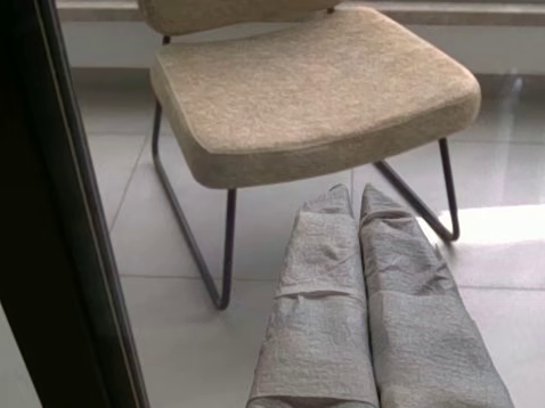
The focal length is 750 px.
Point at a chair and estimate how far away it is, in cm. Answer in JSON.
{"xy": [292, 52], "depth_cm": 162.5}
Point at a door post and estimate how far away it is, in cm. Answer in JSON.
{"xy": [6, 211], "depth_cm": 63.0}
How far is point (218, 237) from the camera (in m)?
1.749
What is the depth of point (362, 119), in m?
1.407
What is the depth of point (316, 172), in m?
1.378
